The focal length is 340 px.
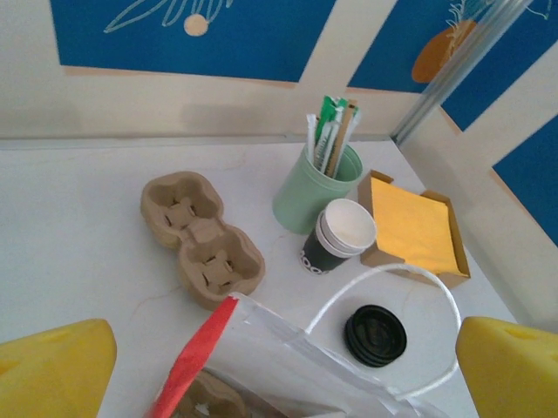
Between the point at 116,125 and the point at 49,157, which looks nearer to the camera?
the point at 49,157

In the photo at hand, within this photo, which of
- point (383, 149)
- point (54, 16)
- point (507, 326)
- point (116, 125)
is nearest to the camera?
point (507, 326)

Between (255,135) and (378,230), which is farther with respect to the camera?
(255,135)

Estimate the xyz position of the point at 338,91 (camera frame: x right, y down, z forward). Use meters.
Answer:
(0.132, -0.261, 0.766)

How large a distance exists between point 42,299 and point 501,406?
1.656ft

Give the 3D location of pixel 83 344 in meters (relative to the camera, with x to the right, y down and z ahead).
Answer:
(-0.047, 0.033, 0.081)

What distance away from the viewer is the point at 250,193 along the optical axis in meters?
0.655

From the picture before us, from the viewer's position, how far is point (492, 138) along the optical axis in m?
0.780

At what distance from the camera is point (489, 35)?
0.748 m

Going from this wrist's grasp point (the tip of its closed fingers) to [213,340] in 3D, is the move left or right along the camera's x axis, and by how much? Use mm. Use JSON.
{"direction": "left", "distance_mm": 47}

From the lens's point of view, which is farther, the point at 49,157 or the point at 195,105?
the point at 195,105

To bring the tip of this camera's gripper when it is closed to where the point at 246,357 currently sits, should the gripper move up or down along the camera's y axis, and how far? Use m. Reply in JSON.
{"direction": "down", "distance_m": 0.117}

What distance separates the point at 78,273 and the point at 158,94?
1.077ft

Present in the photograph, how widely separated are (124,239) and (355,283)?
39.3 centimetres

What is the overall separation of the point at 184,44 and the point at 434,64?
0.586 metres

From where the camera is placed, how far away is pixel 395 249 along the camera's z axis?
63.3 centimetres

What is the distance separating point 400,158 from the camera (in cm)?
90.4

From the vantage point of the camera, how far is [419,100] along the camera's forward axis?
0.902 metres

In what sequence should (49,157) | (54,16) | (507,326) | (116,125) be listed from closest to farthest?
(507,326)
(54,16)
(49,157)
(116,125)

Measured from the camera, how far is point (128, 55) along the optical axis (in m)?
0.525

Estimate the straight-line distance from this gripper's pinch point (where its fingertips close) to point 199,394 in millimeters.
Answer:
385

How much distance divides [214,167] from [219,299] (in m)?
0.304

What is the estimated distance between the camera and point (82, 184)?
543 mm

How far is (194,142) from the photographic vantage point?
693mm

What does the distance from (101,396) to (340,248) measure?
433 mm

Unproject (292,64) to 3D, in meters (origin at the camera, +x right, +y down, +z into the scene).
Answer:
(0.025, -0.277, 0.655)

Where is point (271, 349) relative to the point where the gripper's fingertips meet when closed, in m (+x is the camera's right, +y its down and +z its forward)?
(-0.009, 0.093, 0.215)
